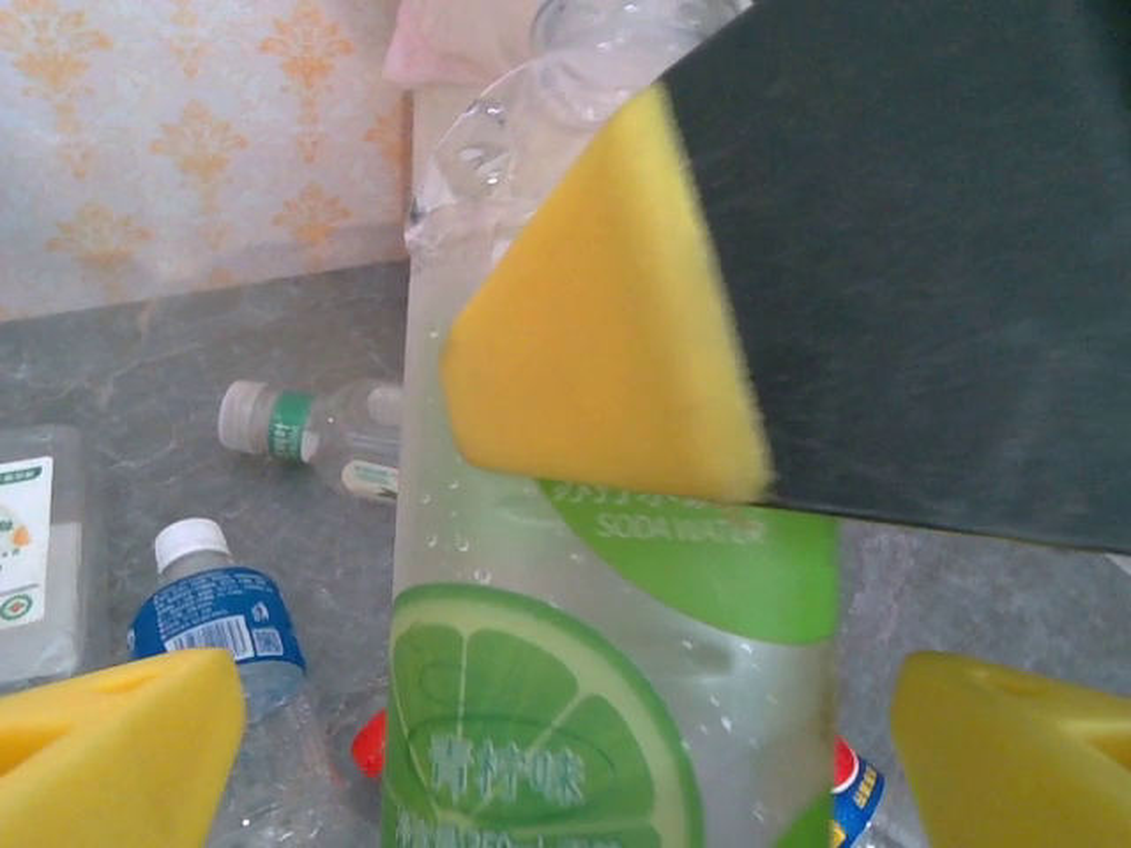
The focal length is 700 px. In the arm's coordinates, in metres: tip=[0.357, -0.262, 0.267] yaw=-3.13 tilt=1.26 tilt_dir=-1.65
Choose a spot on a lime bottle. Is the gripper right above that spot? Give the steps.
Lime bottle: pixel (619, 583)
Going straight down, the gripper lands at: (565, 682)
Gap right in the image ≈ -0.001 m
Gap up in the image ≈ -0.002 m
Image right, in the arm's axes = (cos(yaw), sin(yaw)) = (cos(-3.13), sin(-3.13)) = (-1.000, -0.012)
Image up, in the arm's axes = (-sin(yaw), cos(yaw)) = (0.012, -1.000)
Move = gap right · image right + gap up · image up = -0.001 · (-1.000, -0.012) + (-0.002) · (0.012, -1.000) = (0.001, 0.002) m
New position = tip + move = (0.357, -0.262) + (0.001, 0.002) = (0.358, -0.260) m
Length of the move = √(0.001² + 0.002²) = 0.002 m
Lined up (within 0.02 m)? 0.002 < 0.02, so yes
